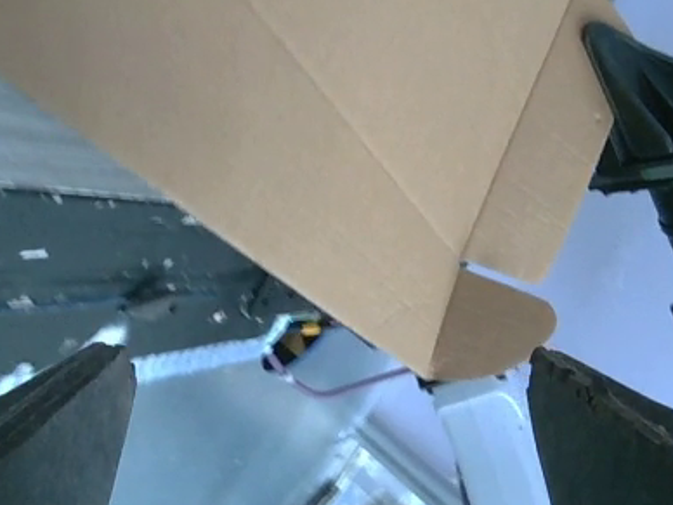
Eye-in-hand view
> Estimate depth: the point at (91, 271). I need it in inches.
I'd estimate 13.6 in.
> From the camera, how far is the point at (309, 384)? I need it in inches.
26.0 in.
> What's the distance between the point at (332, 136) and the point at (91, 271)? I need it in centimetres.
~17.1 cm
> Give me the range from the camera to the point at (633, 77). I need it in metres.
Somewhere near 0.368 m.
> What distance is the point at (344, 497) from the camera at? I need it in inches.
It's 40.6 in away.
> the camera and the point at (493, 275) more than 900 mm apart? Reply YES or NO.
NO
